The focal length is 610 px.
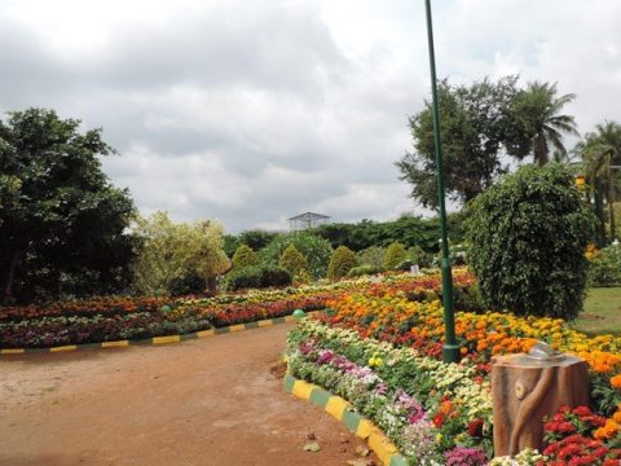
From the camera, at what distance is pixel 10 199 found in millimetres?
12854

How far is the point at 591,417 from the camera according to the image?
10.9ft

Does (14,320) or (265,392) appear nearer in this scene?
(265,392)

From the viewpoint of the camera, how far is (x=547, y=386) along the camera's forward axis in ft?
11.5

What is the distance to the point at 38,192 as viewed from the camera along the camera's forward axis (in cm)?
1402

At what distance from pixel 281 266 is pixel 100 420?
18.8 metres

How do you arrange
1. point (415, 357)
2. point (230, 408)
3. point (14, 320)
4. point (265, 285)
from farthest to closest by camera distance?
point (265, 285)
point (14, 320)
point (230, 408)
point (415, 357)

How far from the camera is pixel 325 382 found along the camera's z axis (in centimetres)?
700

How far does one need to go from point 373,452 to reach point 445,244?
7.81 feet

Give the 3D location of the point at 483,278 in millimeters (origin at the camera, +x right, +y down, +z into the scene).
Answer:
(2723, 724, 9509)

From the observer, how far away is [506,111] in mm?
37938

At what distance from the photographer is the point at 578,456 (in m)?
3.13

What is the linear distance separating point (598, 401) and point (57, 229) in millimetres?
13524

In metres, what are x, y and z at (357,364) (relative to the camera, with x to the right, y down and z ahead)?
(0.52, 1.44, 6.65)

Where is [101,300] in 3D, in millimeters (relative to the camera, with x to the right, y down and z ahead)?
(-5549, 1806, 16276)

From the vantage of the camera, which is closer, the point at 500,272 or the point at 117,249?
the point at 500,272

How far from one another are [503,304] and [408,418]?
484cm

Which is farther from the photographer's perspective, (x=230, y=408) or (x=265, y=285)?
(x=265, y=285)

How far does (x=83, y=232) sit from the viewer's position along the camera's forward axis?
604 inches

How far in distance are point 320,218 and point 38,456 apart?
1313 inches

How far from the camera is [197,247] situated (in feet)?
70.7

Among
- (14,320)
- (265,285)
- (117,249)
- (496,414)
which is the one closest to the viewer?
(496,414)

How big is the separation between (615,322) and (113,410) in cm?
922
